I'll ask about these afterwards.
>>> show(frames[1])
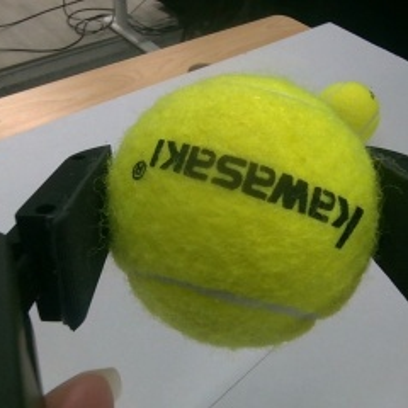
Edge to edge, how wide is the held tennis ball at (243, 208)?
about 6.6 cm
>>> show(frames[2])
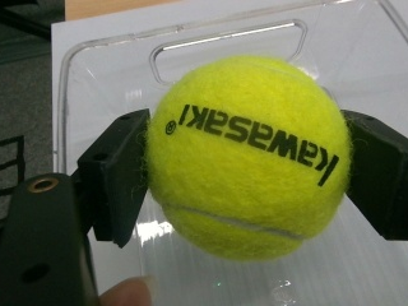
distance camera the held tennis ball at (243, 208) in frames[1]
about 7.7 cm
